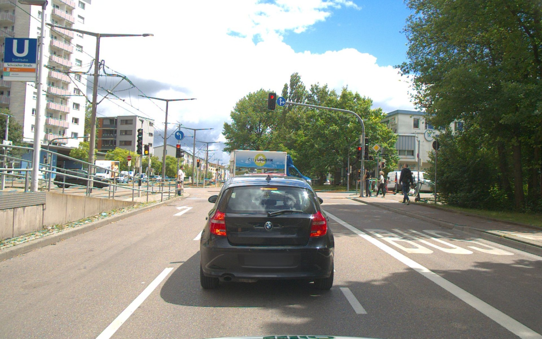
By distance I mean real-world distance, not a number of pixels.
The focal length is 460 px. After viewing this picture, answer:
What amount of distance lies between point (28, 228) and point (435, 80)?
13.6 meters

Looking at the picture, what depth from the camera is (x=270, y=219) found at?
5.29 m

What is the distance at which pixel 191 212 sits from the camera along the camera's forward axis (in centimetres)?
1670

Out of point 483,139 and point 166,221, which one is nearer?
point 166,221

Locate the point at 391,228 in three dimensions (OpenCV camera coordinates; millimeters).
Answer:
(3270, 1653, 12848)

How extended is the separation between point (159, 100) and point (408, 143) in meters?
33.1

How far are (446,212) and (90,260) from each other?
44.1ft

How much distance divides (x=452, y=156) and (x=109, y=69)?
18.7m

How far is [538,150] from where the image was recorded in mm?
19028

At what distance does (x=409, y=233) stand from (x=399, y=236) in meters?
0.74

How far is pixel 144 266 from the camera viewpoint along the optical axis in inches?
283

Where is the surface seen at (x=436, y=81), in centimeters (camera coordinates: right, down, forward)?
(585, -295, 1656)

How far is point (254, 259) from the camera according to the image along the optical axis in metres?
5.23

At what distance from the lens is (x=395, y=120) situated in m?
63.3

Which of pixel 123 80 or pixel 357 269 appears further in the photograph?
pixel 123 80

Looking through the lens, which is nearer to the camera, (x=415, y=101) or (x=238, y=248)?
(x=238, y=248)

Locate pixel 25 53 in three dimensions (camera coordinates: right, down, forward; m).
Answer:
(-5.44, -2.34, 9.92)

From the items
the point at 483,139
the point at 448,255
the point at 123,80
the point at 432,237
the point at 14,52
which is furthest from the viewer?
the point at 123,80

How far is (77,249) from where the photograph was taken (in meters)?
8.75

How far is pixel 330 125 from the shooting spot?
6063 centimetres

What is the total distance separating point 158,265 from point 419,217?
37.1ft

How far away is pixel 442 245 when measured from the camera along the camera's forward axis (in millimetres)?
9885

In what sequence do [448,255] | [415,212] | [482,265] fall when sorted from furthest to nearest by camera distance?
[415,212]
[448,255]
[482,265]
